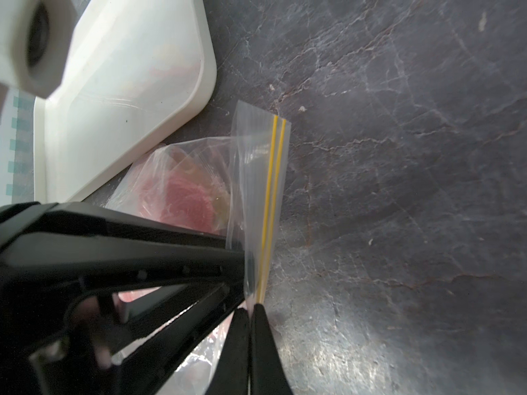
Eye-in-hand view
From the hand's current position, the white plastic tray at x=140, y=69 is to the left.
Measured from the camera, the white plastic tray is 26.0 cm away.
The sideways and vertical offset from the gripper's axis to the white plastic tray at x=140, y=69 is 12.3 cm to the left and 9.2 cm up.
